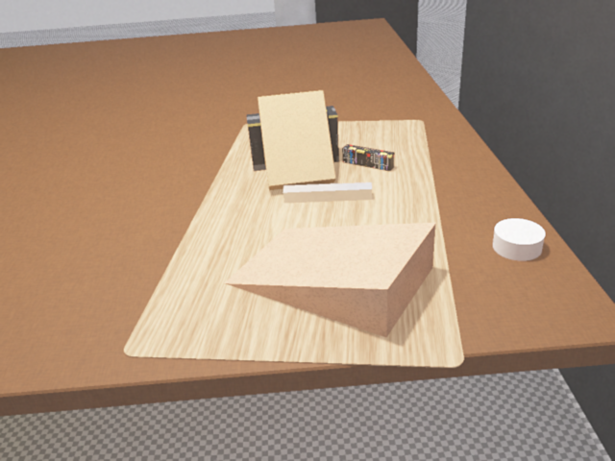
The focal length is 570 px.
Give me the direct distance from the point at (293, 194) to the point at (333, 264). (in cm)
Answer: 20.5 centimetres
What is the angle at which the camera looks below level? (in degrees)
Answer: 32 deg
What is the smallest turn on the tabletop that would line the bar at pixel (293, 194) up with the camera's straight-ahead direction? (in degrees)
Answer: 86 deg
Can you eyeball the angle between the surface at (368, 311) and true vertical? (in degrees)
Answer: 0 deg
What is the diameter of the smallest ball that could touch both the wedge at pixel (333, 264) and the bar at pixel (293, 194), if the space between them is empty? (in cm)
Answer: 6.6 centimetres
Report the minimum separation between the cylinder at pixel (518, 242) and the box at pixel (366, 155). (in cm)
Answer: 21.4 centimetres
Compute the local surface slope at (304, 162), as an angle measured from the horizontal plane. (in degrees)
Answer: 48 deg
